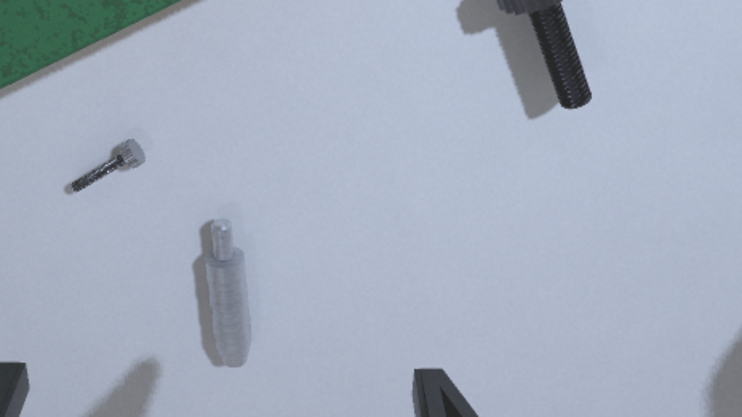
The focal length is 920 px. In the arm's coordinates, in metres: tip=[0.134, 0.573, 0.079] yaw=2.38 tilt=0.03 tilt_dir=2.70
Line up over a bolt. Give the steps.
Bolt: at (125, 157)
Spot straight below the gripper: (242, 111)
Gap right in the image ~ -0.029 m
Gap up in the image ~ -0.010 m
Image right, in the arm's axes = (cos(yaw), sin(yaw)) = (cos(2.38), sin(2.38)) = (-0.724, 0.690)
Image up, in the arm's axes = (-sin(yaw), cos(yaw)) = (-0.690, -0.724)
Move = gap right * image right + gap up * image up = -0.029 * (-0.724, 0.690) + (-0.010) * (-0.690, -0.724) = (0.028, -0.013) m
Goal = tip + move = (0.134, 0.573) + (0.028, -0.013) = (0.162, 0.560) m
Length of the move = sqrt(0.028**2 + (-0.013)**2) = 0.031 m
Lined up before moving (within 0.02 m)? 0.031 >= 0.02, so no
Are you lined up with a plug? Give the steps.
Plug: at (229, 296)
Spot straight below the gripper: (242, 111)
Gap right in the image ~ -0.004 m
Gap up in the image ~ -0.049 m
Image right, in the arm's axes = (cos(yaw), sin(yaw)) = (cos(2.38), sin(2.38)) = (-0.724, 0.690)
Image up, in the arm's axes = (-sin(yaw), cos(yaw)) = (-0.690, -0.724)
Move = gap right * image right + gap up * image up = -0.004 * (-0.724, 0.690) + (-0.049) * (-0.690, -0.724) = (0.037, 0.033) m
Goal = tip + move = (0.134, 0.573) + (0.037, 0.033) = (0.171, 0.606) m
Length of the move = sqrt(0.037**2 + 0.033**2) = 0.050 m
Lined up (within 0.02 m)? 0.050 >= 0.02, so no
